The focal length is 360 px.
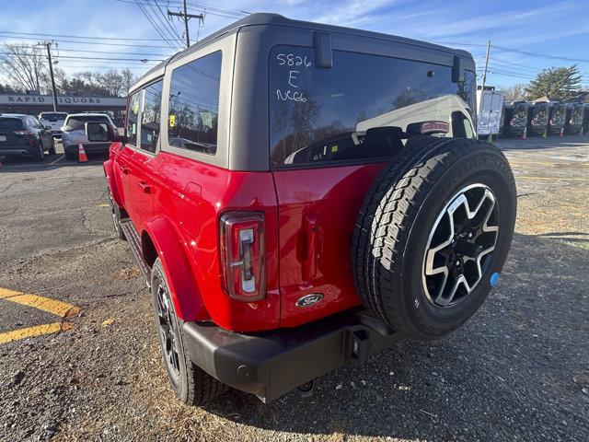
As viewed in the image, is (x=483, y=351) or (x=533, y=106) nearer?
(x=483, y=351)

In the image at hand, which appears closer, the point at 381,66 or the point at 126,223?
the point at 381,66

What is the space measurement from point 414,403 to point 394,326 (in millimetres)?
777

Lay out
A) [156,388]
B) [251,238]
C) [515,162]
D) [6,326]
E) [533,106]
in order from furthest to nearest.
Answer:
[533,106] > [515,162] > [6,326] > [156,388] > [251,238]

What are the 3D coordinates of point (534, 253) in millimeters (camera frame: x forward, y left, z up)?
(4574, -3079, -420)

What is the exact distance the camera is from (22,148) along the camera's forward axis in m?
12.7

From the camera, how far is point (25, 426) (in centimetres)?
205

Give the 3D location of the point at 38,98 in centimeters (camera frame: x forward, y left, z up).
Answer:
(5091, 3663, 1743)

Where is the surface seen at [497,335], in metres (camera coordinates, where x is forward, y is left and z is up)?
(2.90, -1.65, -0.93)

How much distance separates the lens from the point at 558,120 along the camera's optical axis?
1112 inches

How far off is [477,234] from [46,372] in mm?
2999

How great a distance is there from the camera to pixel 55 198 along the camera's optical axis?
766cm

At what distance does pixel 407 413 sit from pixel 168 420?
1.42 meters

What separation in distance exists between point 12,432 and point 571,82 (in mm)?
79321

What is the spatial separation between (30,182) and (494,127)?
76.4ft

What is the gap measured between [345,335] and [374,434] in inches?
26.1

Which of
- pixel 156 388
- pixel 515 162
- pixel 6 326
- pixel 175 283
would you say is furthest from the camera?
pixel 515 162

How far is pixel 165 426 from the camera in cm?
205

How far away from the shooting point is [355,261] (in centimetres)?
178

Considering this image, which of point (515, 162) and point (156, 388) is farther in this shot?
point (515, 162)

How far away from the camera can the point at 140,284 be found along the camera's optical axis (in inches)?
150

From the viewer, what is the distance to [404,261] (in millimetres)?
1627

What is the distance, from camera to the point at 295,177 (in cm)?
165
